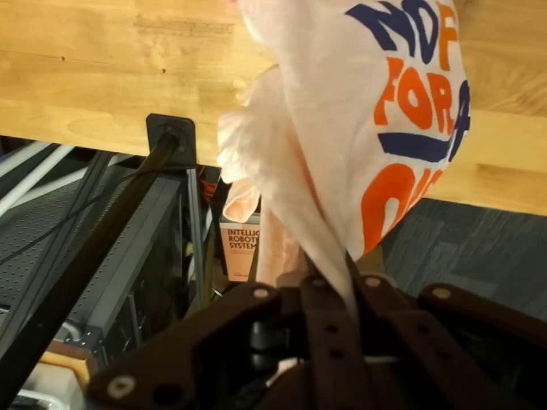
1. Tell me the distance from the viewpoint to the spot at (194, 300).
From the lens, the spot at (194, 300) is about 199.7cm away.
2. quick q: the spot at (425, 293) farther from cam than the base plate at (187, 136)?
no
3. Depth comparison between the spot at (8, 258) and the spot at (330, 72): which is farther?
When the spot at (8, 258) and the spot at (330, 72) are compared by camera distance, the farther is the spot at (8, 258).
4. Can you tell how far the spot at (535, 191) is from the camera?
Relative to the camera, the spot at (535, 191) sits at a depth of 61.0cm.
